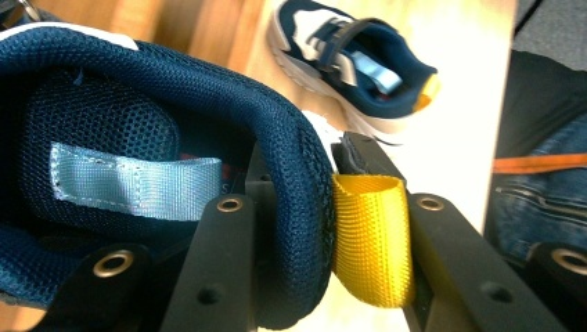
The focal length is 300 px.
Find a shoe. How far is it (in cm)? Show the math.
Location: (345, 56)
Endpoints: (324, 93), (385, 23)
Apparent size = √((385 − 324)² + (93 − 23)²) = 93 px
Real size ≈ 9.2 cm
Distance from the camera = focal length × real size ÷ apparent size = 300 × 9.2 ÷ 93 = 29.7 cm
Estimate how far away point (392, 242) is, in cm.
6.9
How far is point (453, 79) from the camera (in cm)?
35.2
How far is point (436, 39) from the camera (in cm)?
36.0
